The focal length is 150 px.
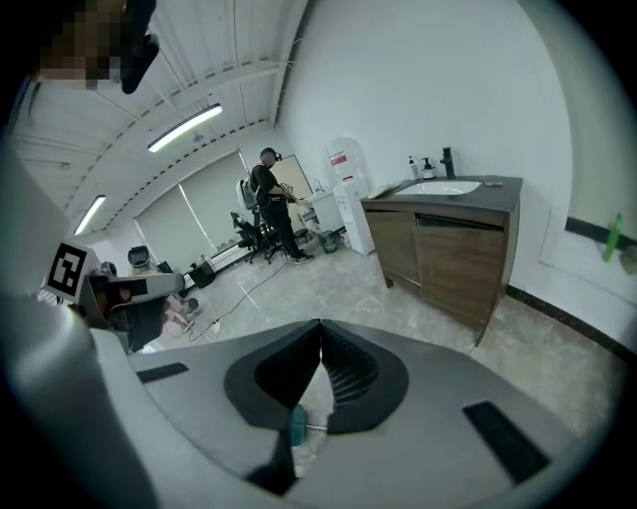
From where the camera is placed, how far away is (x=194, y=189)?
2.977 meters

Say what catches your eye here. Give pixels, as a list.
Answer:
- dustpan (298,424)

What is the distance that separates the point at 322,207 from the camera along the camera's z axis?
215.8 centimetres

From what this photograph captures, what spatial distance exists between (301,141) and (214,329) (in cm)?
328.7

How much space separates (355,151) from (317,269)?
144.1 centimetres

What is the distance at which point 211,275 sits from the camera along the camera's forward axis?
3.335 m

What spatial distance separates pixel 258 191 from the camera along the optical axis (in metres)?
1.717

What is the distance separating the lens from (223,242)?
3.602 meters

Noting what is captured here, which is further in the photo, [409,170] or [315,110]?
[315,110]

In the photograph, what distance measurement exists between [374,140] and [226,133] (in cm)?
361.3

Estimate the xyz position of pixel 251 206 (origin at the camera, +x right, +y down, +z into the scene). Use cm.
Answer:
(-93.3, -58.0, 185.4)

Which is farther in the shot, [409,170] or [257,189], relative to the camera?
[257,189]

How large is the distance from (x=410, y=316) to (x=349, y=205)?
115.7 cm

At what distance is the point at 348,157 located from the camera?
136.6 cm

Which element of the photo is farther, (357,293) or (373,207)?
(357,293)

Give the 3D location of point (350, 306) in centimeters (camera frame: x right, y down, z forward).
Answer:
(24.5, 47.2, 117.9)

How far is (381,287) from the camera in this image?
1.226m

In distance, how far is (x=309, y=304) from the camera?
4.544ft
